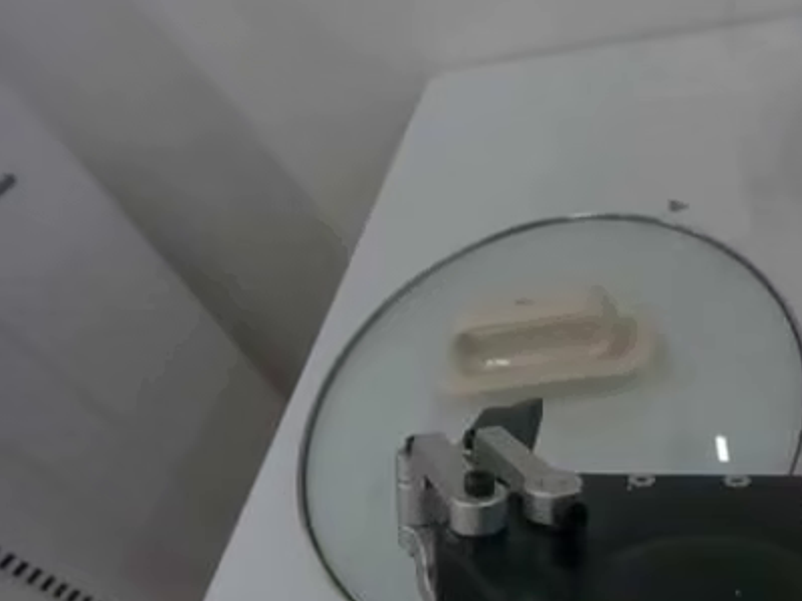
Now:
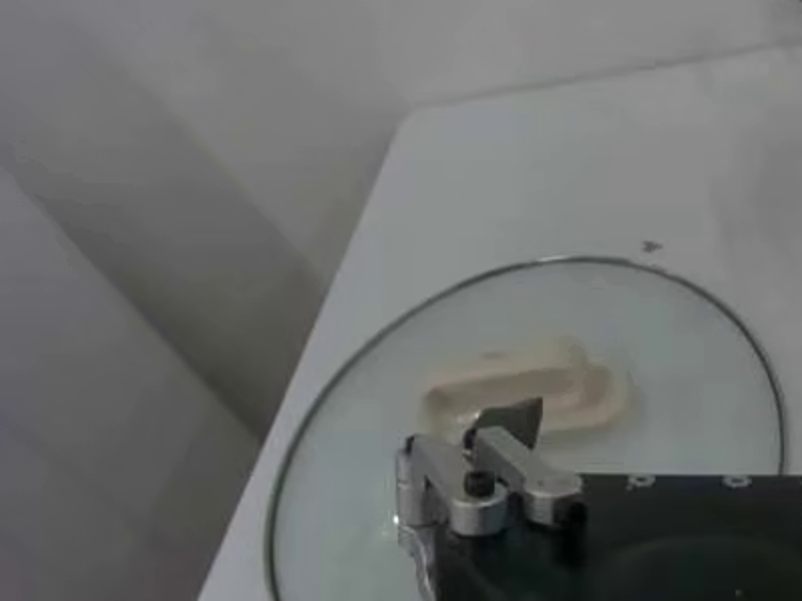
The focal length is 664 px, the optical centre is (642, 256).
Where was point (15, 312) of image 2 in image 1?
[54, 260]
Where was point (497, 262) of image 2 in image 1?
[523, 219]
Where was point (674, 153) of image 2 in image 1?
[700, 116]
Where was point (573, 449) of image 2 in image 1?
[600, 395]
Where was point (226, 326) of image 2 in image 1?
[252, 285]
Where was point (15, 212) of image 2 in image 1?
[53, 162]
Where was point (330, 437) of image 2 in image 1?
[360, 382]
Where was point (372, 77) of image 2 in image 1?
[399, 36]
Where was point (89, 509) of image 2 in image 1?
[125, 453]
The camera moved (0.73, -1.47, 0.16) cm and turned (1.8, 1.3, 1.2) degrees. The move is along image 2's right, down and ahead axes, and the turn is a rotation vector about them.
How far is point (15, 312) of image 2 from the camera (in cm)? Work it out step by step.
Same point in image 1: (54, 260)
Lens distortion: too large to triangulate
Estimated depth ≈ 53.0 cm
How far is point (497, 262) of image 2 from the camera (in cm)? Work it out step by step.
Same point in image 1: (523, 219)
Lens distortion: small
Corrected for the turn = (523, 219) rotated by (-1.8, -1.3, -1.2) degrees = (507, 242)
Shift in y = 242 - 262 = -20 px
Pixels from centre = 242 - 256 = -14 px
Depth = (focal length × move down - pixels from centre × move ahead) / shift = (664 × (-1.47) - (-14) × 0.16) / (-20) = (-976.08 - (-2.24)) / (-20) = -973.84 / (-20) = 48.7 cm
